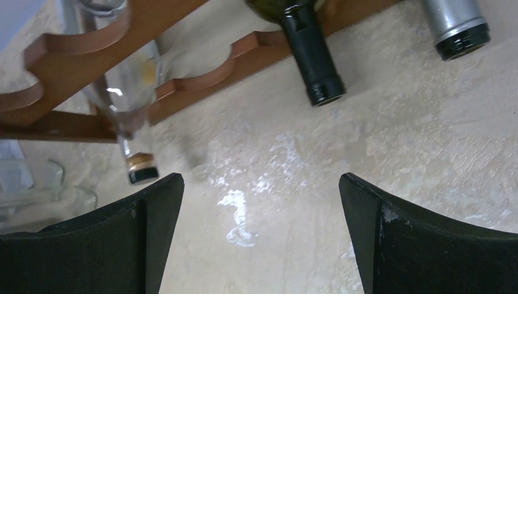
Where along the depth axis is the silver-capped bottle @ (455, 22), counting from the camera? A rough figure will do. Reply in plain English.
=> The distance from the camera to the silver-capped bottle @ (455, 22) is 17 centimeters.
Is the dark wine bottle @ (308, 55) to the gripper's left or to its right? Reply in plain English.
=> The lateral correction needed for the dark wine bottle @ (308, 55) is to the right.
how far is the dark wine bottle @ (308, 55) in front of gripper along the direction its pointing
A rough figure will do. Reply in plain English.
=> Looking down the gripper's axis, the fingertips are behind the dark wine bottle @ (308, 55) by 10 centimeters.
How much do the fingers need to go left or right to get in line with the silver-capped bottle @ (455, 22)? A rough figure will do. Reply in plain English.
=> To be in line with the silver-capped bottle @ (455, 22), the fingertips should slide 12 centimeters right.
